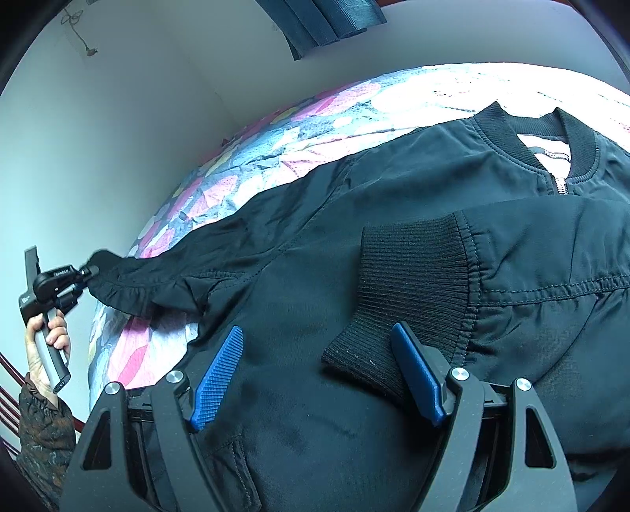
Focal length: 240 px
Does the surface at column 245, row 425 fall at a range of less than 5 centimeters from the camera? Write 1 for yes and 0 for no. 0
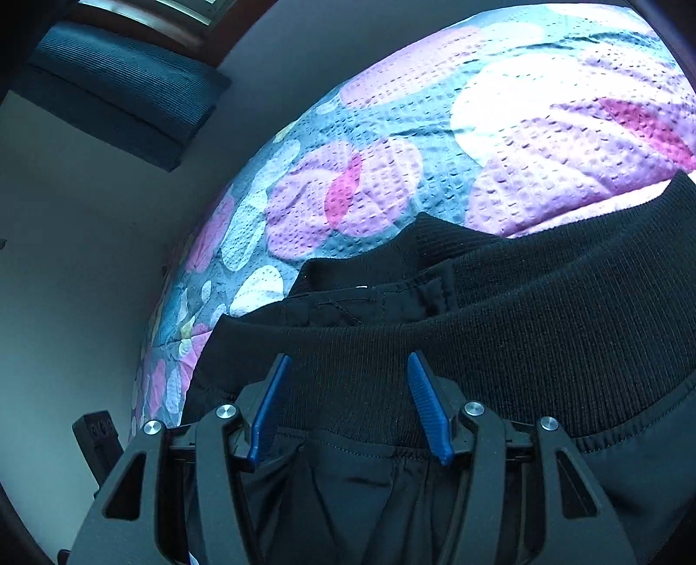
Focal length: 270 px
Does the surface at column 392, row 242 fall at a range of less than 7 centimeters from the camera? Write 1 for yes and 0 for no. 0
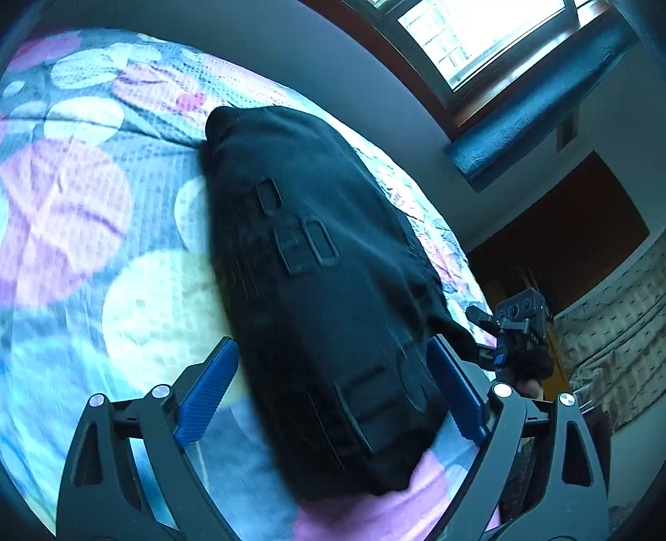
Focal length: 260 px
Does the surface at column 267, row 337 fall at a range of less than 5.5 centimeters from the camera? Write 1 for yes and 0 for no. 0
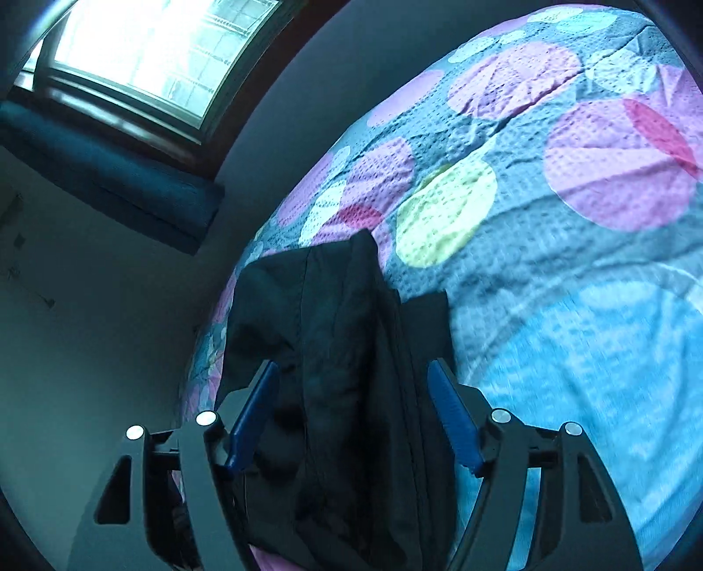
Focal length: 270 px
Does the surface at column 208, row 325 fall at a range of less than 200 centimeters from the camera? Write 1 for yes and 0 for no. 1
